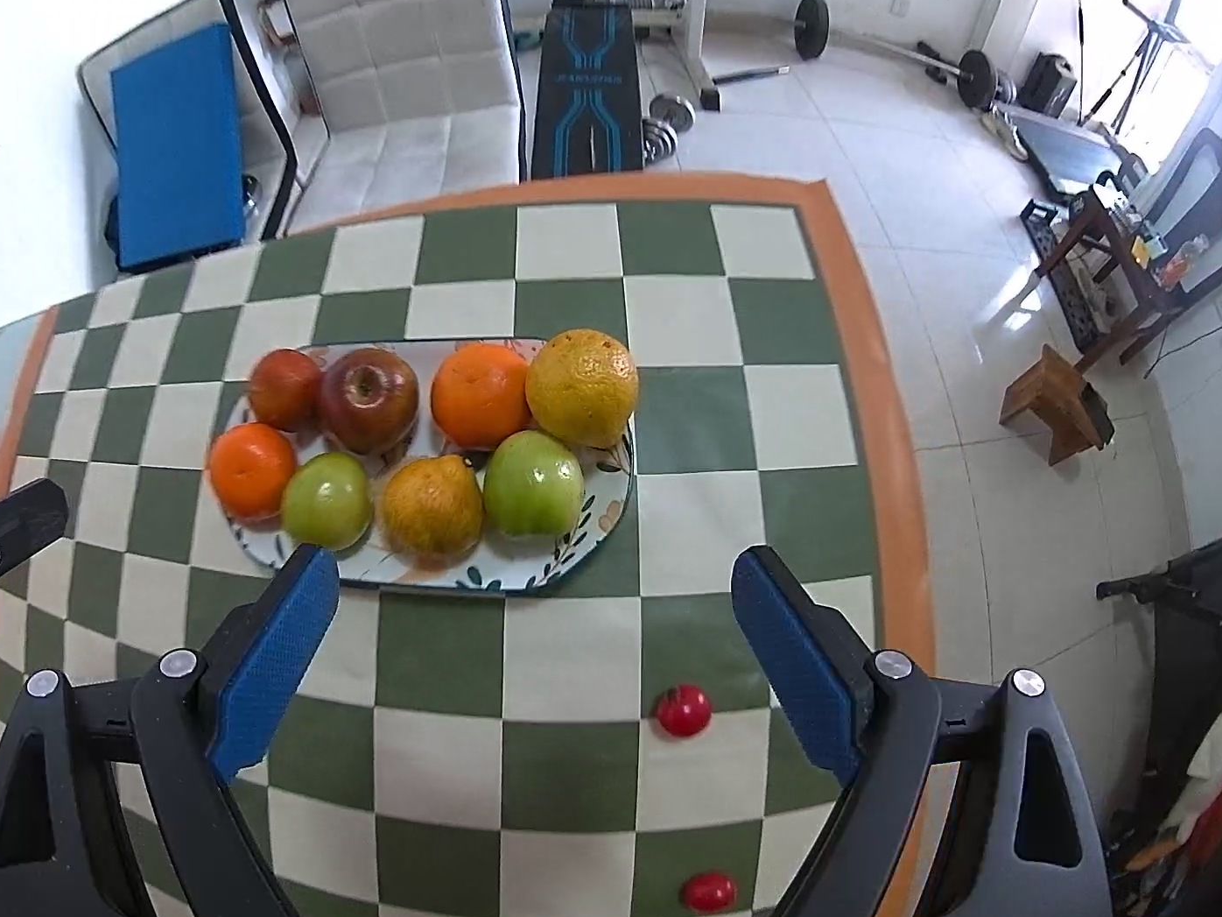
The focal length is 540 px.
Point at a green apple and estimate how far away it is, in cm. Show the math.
Position in the image: (534, 485)
Edges: (533, 431), (533, 534)
Size in the image = 534 - 431 = 103 px
Actual size ≈ 5.4 cm
Distance = focal length × actual size / size in the image = 540 × 5.4 / 103 = 28.3 cm
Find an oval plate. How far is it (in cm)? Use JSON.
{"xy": [504, 564], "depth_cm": 29.8}
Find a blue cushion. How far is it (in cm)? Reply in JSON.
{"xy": [174, 97], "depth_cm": 71.1}
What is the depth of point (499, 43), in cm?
80.8
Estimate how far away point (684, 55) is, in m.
1.599
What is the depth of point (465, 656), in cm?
29.3
